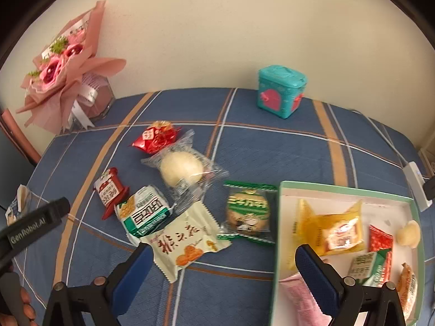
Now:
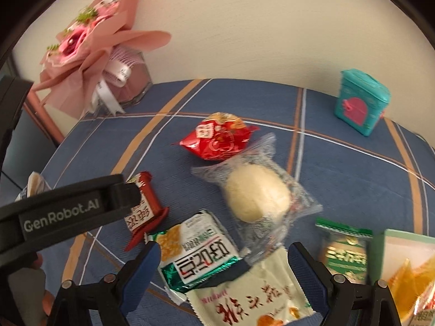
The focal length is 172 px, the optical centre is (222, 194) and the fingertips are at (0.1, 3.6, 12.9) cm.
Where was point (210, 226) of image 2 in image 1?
[151, 192]
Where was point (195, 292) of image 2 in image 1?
[146, 237]
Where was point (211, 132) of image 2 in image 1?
[152, 135]
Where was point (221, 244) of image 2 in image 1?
[158, 201]
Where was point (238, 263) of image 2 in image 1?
[170, 213]
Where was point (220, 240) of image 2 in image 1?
[157, 199]
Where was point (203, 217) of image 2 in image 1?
[148, 188]
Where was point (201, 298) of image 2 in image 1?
[149, 240]
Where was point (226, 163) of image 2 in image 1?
[159, 153]
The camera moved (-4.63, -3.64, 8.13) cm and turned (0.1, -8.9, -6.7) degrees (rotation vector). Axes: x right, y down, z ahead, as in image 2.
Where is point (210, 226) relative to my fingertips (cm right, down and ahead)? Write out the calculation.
Same point in image 1: (151, 192)
Lens distortion: small
Corrected for the turn = (151, 192) rotated by (-0.1, 8.9, 6.7) degrees = (181, 186)
Parallax in y = 186 - 226 = -40 px
Pixels from centre = 186 - 194 = -8 px
Depth = (focal length · move down - pixels from centre · move ahead) / parallax = (172 · (-3.64) - (-8) · 8.13) / (-40) = (-626.08 - (-65.04)) / (-40) = -561.04 / (-40) = 14.0 cm
Right of the camera = (x - centre x) · depth / focal length = (210 - 222) · 14.0 / 172 = -1.0 cm
Down from the camera = (y - centre y) · depth / focal length = (226 - 194) · 14.0 / 172 = 2.6 cm
From the fingertips = (right, down, depth) - fingertips = (-1.0, 2.6, 14.0) - (0.1, 3.6, 12.9) = (-1.1, -1.0, 1.1) cm
If I closed now, would that point be between the fingertips? maybe
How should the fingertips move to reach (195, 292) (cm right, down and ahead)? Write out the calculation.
Same point in image 1: (146, 237)
Lens distortion: too large to triangulate
Depth ≈ 12.1 cm
Right of the camera ≈ -2.2 cm
Down from the camera ≈ 8.0 cm
From the fingertips = (right, down, depth) - fingertips = (-2.2, 8.0, 12.1) - (0.1, 3.6, 12.9) = (-2.3, 4.4, -0.8) cm
If I closed now, would that point be between the fingertips? no
